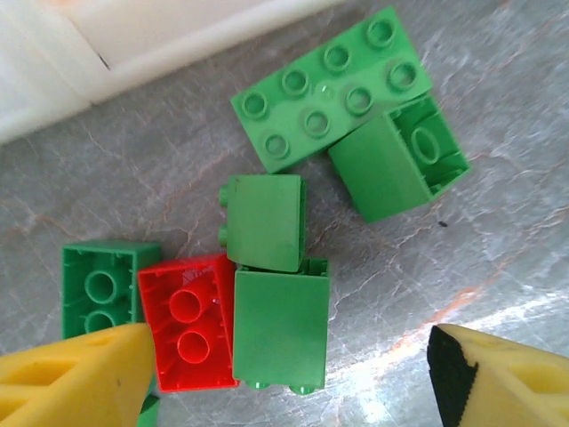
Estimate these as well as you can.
### Seen by the camera, which item is not farther right, the small green lego @ column 281, row 309 or the red lego @ column 187, row 294?
a. the small green lego
b. the red lego
b. the red lego

### If the picture loses rows of pixels from its top, does the red lego @ column 187, row 294 outlast the big studded green lego @ column 366, row 71?
a. yes
b. no
a. yes

### Suppose a fan blew on the red lego @ column 187, row 294 from the side that faces away from the centre of the picture. Which way would it get pushed, right or left?
a. right
b. left
a. right

### When handing tools across in bottom-to-top image order, which of the big studded green lego @ column 366, row 71 or the small green lego @ column 281, row 309 passes over first?
a. the big studded green lego
b. the small green lego
b. the small green lego

